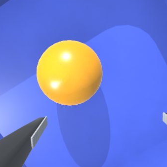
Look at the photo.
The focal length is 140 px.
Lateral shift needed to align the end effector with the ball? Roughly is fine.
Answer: 0.03 m to the left
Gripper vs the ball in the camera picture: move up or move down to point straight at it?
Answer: Up
